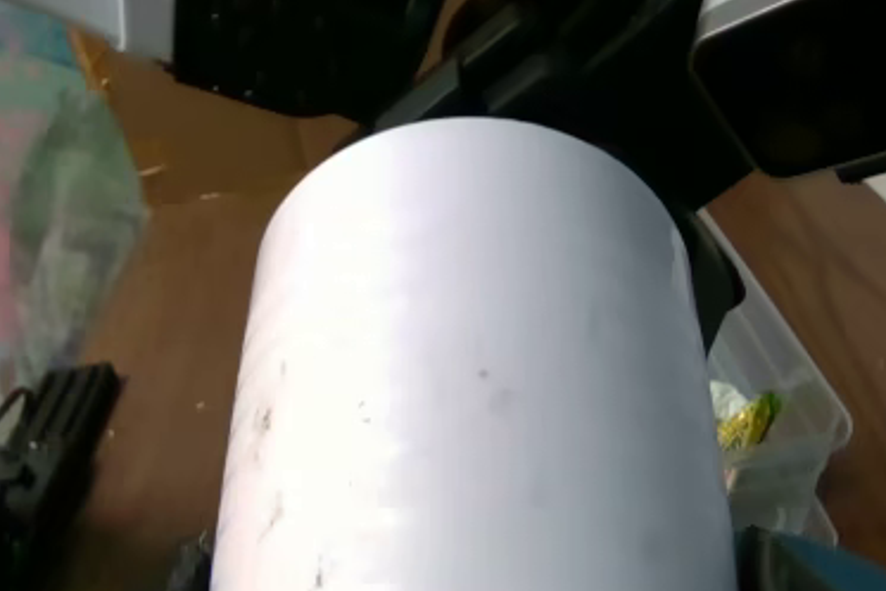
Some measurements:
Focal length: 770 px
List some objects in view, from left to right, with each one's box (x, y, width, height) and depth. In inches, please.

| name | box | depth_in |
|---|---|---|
| clear plastic container | [701, 211, 152, 333] | 18.4 |
| gold foil wrapper | [717, 392, 64, 59] | 18.7 |

